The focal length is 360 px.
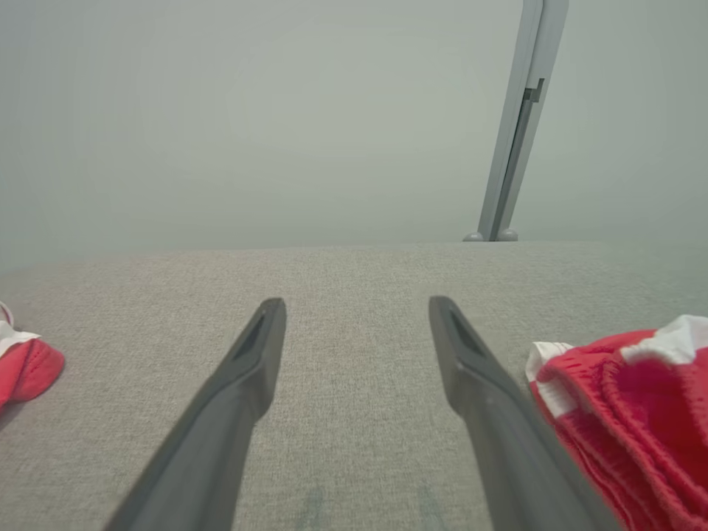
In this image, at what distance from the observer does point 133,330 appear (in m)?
0.26

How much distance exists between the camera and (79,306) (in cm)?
28.4

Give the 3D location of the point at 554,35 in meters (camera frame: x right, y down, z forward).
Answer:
(0.299, -0.346, 0.534)

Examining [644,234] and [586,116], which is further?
[644,234]

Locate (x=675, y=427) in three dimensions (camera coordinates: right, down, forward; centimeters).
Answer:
(12.5, 6.3, 12.9)

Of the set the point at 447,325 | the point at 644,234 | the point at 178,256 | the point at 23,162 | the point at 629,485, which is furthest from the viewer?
the point at 644,234

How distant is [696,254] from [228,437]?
48.9 cm

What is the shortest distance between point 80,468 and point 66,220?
0.62 meters

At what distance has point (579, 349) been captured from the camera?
0.595 feet

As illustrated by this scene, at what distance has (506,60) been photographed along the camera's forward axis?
0.54 metres

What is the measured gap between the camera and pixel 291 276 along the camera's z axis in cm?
31.6

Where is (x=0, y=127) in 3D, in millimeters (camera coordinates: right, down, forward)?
(-539, -210, 551)

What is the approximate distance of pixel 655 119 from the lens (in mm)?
595

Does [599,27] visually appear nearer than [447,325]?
No

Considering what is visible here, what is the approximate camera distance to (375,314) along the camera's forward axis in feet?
0.86

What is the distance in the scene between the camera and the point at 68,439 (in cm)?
17.9

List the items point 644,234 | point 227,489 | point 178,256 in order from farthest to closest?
point 644,234 > point 178,256 > point 227,489

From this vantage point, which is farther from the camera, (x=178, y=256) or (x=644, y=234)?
(x=644, y=234)

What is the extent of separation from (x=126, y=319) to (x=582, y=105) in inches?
27.53

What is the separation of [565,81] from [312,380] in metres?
0.62

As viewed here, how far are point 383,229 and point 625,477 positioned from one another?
0.56 meters

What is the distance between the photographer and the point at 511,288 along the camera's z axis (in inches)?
11.53

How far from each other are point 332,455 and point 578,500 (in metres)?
0.14
